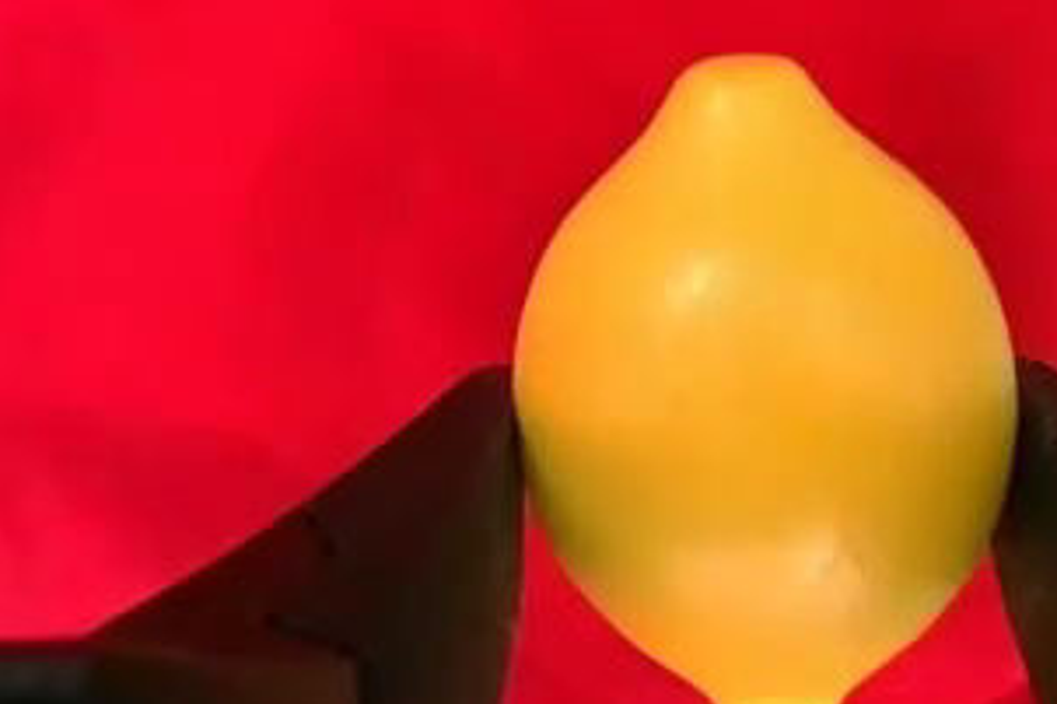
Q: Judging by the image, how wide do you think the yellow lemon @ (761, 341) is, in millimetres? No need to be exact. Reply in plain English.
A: It's about 43 mm across.
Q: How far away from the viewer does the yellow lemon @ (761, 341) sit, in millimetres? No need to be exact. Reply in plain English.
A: 83 mm from the camera.
